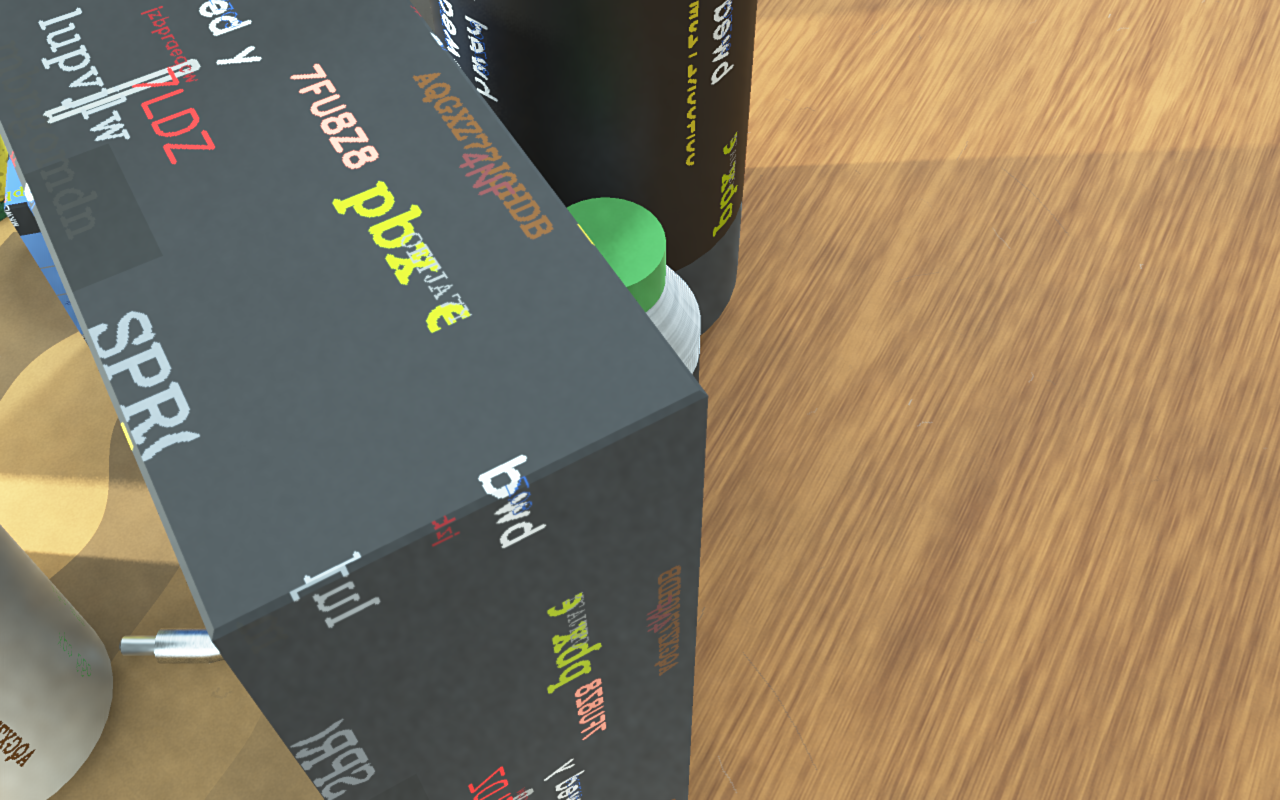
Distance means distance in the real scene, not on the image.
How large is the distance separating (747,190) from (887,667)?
7.25 inches

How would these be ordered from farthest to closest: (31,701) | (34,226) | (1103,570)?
1. (1103,570)
2. (34,226)
3. (31,701)

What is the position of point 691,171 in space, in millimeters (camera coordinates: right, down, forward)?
(14, -63, 345)

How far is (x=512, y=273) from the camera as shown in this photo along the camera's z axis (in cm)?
16.4

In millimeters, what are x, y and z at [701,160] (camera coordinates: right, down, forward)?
(17, -66, 345)

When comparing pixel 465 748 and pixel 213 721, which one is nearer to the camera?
pixel 465 748

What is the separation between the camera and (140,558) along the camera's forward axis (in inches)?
14.50

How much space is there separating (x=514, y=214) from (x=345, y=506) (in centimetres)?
4.8

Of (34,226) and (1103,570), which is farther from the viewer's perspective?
(1103,570)

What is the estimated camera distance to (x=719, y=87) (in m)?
0.329

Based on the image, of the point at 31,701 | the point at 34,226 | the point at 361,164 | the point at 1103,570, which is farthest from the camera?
the point at 1103,570

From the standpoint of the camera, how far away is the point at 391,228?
0.169 meters

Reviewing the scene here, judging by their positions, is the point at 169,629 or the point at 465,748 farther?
the point at 169,629

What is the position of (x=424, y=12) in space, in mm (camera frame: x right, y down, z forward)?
(-87, -157, 509)

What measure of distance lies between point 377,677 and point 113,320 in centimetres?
5.7

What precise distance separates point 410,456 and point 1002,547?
0.258 meters

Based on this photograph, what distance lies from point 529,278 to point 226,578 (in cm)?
5.3

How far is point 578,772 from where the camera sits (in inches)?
9.09

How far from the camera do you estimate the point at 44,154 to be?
7.02 inches

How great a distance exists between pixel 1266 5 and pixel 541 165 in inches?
13.35

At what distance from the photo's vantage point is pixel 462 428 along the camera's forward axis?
5.92 inches

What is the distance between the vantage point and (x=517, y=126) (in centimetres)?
32.7

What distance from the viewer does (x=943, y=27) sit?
49.9 centimetres
